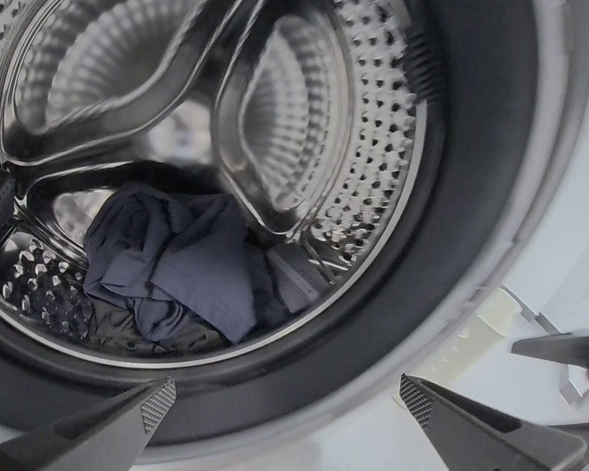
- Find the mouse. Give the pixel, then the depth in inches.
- Not in this picture.
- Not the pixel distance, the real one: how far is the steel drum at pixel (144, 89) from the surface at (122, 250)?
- 7.0 inches.
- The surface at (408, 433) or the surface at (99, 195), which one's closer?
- The surface at (99, 195).
